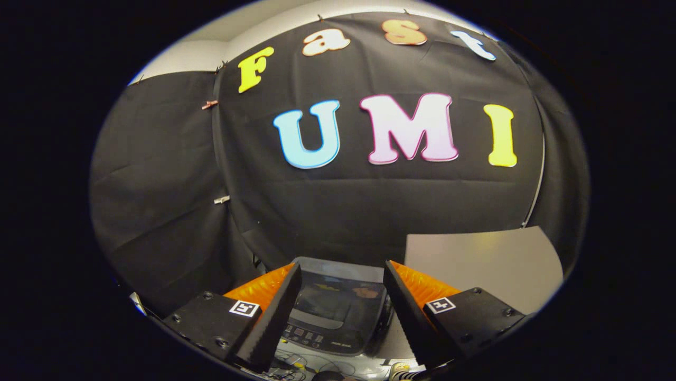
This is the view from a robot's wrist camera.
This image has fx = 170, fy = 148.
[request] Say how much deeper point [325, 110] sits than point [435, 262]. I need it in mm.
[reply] 395 mm
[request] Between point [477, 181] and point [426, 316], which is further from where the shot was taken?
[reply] Point [477, 181]
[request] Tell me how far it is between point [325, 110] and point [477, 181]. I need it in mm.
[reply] 709 mm
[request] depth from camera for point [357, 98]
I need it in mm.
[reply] 581 mm
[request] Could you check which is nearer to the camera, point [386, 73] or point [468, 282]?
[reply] Point [468, 282]
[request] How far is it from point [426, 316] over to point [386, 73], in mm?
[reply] 779 mm
